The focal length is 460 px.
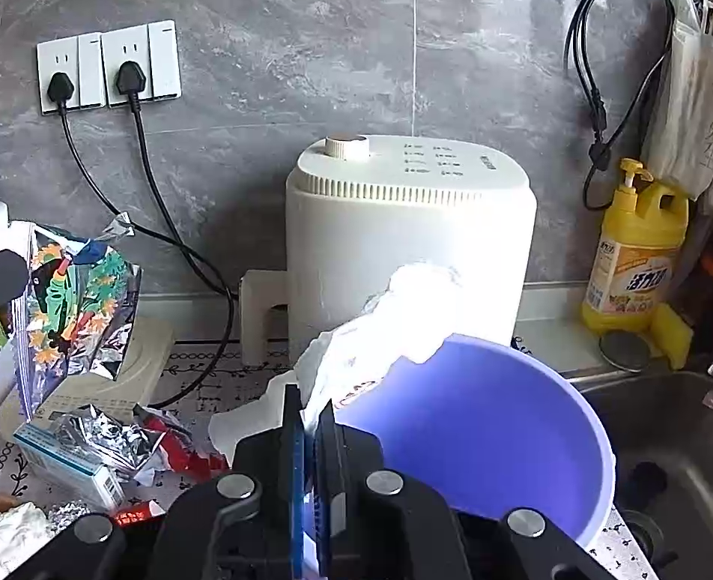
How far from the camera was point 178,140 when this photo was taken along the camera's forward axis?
0.47 metres

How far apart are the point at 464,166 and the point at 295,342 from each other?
0.680 ft

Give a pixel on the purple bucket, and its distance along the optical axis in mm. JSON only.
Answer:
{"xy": [496, 437], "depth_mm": 304}

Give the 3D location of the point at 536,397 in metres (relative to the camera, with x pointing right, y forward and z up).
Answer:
(0.118, 0.279, -0.070)

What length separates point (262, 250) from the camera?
0.55 meters

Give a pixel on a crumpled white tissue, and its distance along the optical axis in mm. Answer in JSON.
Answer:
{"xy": [391, 324], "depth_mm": 144}

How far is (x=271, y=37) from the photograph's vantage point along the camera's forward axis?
432mm

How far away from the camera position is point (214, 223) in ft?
1.73

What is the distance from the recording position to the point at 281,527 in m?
0.07

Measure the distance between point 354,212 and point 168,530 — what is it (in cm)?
26.1

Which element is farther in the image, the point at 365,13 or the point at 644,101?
the point at 644,101

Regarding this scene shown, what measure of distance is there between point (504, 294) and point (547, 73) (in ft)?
1.06

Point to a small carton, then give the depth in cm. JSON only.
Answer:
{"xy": [61, 467], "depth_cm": 30.2}

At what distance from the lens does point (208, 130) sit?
1.549 feet

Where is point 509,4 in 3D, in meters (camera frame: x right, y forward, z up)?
(0.189, 0.440, 0.326)

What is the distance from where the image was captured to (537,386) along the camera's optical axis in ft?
0.91

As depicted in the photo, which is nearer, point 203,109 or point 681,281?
point 203,109

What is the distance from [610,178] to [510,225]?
0.34 metres

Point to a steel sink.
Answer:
(698, 482)

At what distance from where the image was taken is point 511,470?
0.29 metres

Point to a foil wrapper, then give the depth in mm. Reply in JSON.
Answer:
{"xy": [106, 437], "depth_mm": 309}

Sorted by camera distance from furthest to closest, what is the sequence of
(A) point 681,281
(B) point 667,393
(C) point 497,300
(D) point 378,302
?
(A) point 681,281 > (B) point 667,393 > (C) point 497,300 > (D) point 378,302

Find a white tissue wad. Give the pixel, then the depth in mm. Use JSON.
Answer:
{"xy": [16, 534], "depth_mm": 252}
